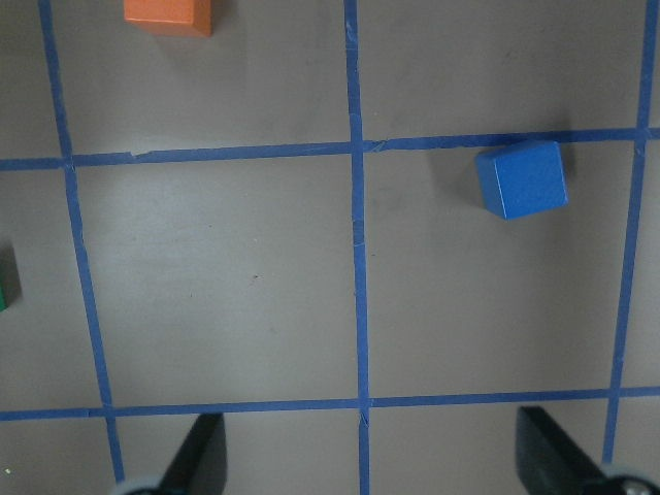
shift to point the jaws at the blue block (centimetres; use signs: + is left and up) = -12.7, 8.9
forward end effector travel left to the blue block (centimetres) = 20.5
